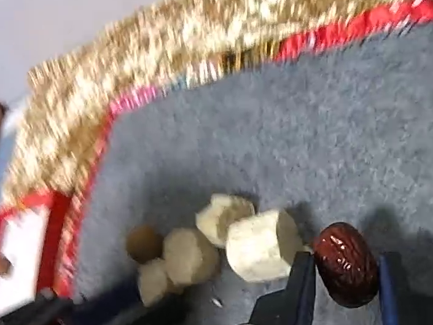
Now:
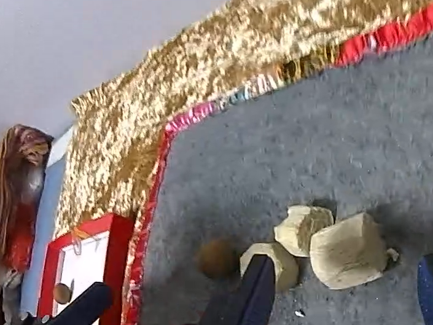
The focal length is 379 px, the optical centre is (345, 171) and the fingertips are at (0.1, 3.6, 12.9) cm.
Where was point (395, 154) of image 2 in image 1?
[319, 154]
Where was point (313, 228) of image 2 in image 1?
[232, 219]
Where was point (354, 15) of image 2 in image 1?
[300, 11]
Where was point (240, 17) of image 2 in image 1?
[194, 3]
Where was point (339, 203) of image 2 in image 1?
[261, 198]
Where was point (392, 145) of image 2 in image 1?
[316, 145]
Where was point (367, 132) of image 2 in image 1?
[295, 129]
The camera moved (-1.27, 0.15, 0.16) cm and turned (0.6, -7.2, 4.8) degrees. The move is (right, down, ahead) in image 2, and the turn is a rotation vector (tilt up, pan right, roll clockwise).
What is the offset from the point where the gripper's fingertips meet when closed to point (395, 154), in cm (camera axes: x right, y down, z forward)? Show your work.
Match in image 1: (319, 154)
Lens distortion: small
Corrected for the turn = (319, 154) rotated by (-0.6, 7.2, -4.8) degrees = (365, 158)
Shift in x = 365 - 395 = -30 px
Pixels from centre = 365 - 345 = 20 px
Depth = (focal length * move right - pixels from centre * move ahead) / shift = (379 * (-1.27) - 20 * 0.16) / (-30) = (-481.33 - 3.2) / (-30) = -484.53 / (-30) = 16.2 cm
Right of the camera = (x - centre x) * depth / focal length = (395 - 345) * 16.2 / 379 = 2.1 cm
Down from the camera = (y - centre y) * depth / focal length = (154 - 171) * 16.2 / 379 = -0.7 cm
From the fingertips = (right, down, depth) - fingertips = (2.1, -0.7, 16.2) - (0.1, 3.6, 12.9) = (2.0, -4.3, 3.3) cm
Between the fingers? no
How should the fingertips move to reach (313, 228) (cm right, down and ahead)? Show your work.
Match in image 1: (232, 219)
Lens distortion: too large to triangulate
Depth ~ 16.3 cm
Right of the camera = (x - centre x) * depth / focal length = (313 - 345) * 16.3 / 379 = -1.4 cm
Down from the camera = (y - centre y) * depth / focal length = (228 - 171) * 16.3 / 379 = 2.5 cm
From the fingertips = (right, down, depth) - fingertips = (-1.4, 2.5, 16.3) - (0.1, 3.6, 12.9) = (-1.5, -1.1, 3.4) cm
Between the fingers? no
